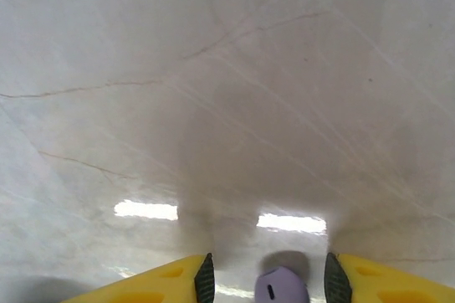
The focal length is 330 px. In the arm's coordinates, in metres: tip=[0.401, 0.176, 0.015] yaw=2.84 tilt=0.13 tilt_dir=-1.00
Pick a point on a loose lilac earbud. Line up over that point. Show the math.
Loose lilac earbud: at (280, 301)
Spot straight below the gripper: (268, 271)
Gap right in the image ≈ 0.004 m
Gap up in the image ≈ -0.004 m
Image right, in the arm's axes = (cos(yaw), sin(yaw)) = (cos(2.84), sin(2.84)) = (-0.955, 0.297)
Image up, in the arm's axes = (-sin(yaw), cos(yaw)) = (-0.297, -0.955)
Move = gap right * image right + gap up * image up = 0.004 * (-0.955, 0.297) + (-0.004) * (-0.297, -0.955) = (-0.003, 0.005) m
New position = tip + move = (0.401, 0.176) + (-0.003, 0.005) = (0.398, 0.181) m
Length of the move = sqrt((-0.003)^2 + 0.005^2) = 0.006 m
Already lined up (within 0.02 m)? 0.006 < 0.02, so yes
